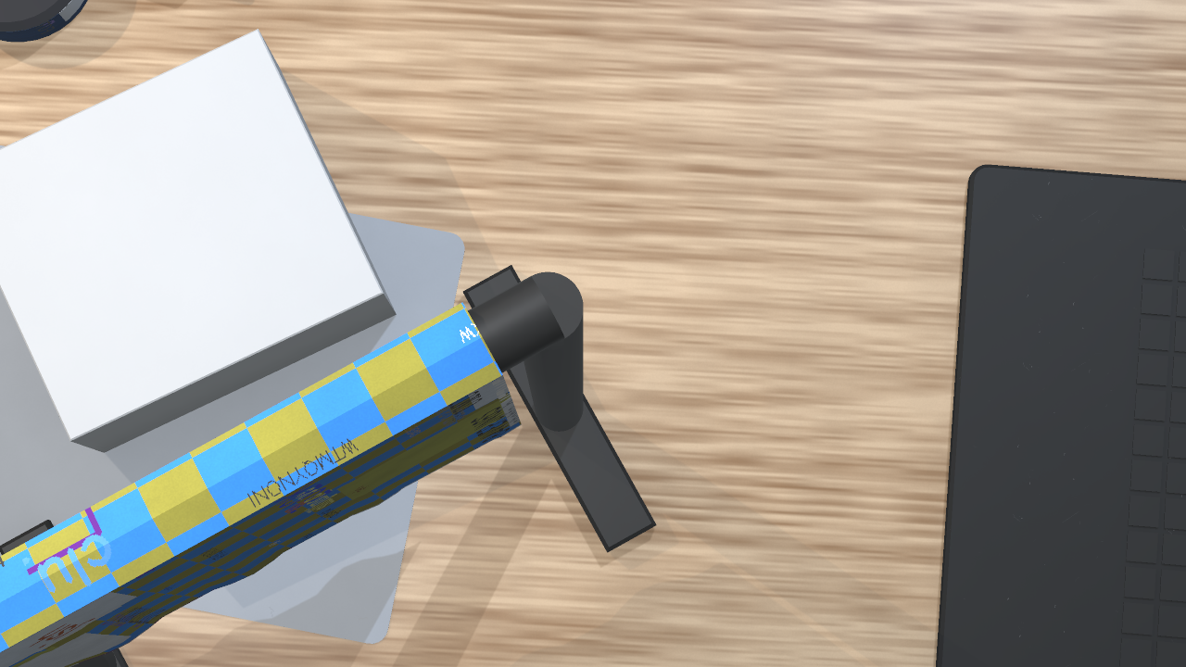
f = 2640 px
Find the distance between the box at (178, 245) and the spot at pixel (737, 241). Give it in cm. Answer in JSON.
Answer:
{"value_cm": 30}
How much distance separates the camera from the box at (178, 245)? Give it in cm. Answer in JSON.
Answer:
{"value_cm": 133}
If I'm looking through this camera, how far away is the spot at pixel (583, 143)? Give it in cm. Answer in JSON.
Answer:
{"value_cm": 144}
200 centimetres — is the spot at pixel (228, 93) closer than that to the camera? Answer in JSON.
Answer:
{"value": true}
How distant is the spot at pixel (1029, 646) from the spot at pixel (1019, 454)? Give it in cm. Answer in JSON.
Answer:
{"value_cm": 10}
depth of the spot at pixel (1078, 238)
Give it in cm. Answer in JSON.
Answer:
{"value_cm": 142}
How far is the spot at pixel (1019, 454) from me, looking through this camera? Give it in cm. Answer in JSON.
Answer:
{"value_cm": 141}
